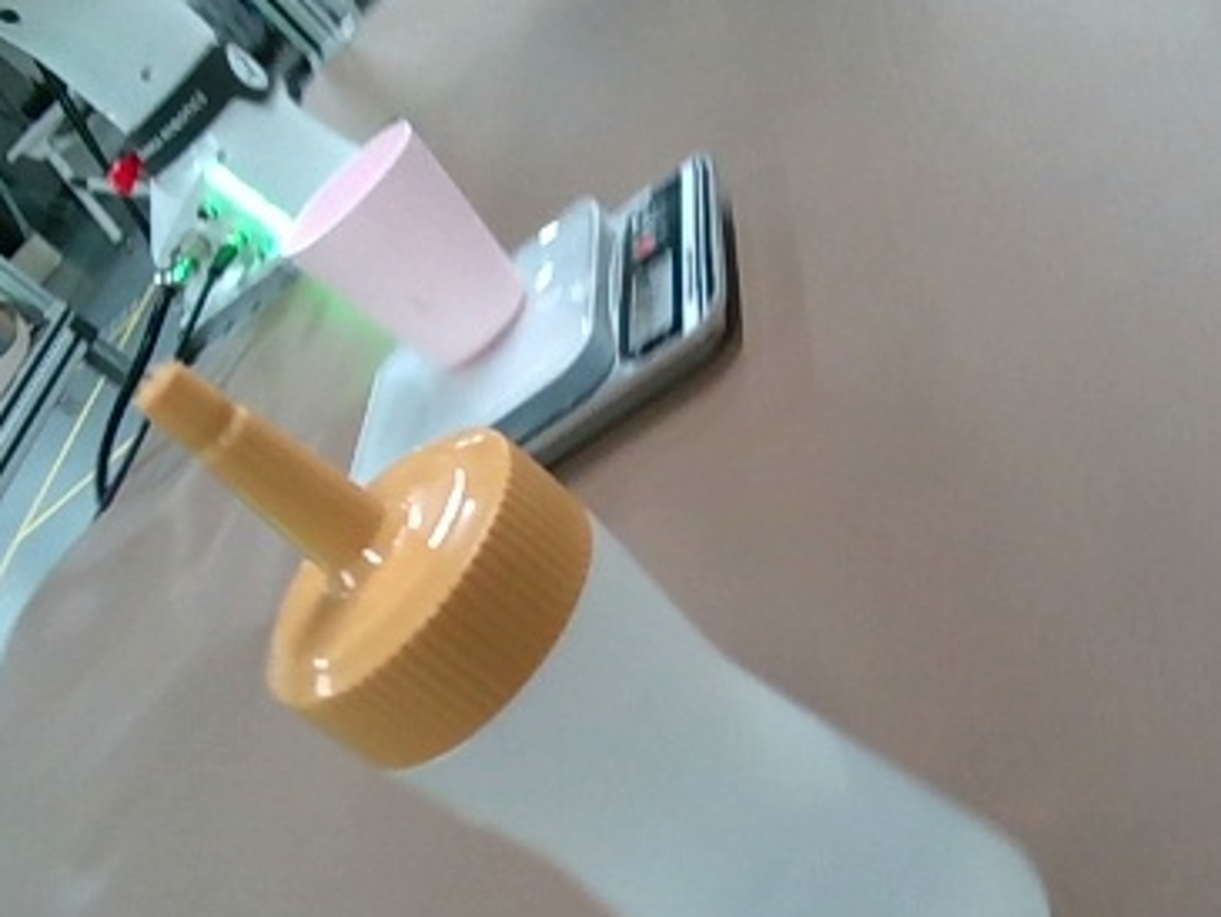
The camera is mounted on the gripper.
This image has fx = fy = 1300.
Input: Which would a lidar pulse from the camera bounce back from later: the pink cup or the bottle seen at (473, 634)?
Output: the pink cup
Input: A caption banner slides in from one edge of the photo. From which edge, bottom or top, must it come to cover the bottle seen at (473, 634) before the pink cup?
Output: bottom
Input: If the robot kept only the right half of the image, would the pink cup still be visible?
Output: no
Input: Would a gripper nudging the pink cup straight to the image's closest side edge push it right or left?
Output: left
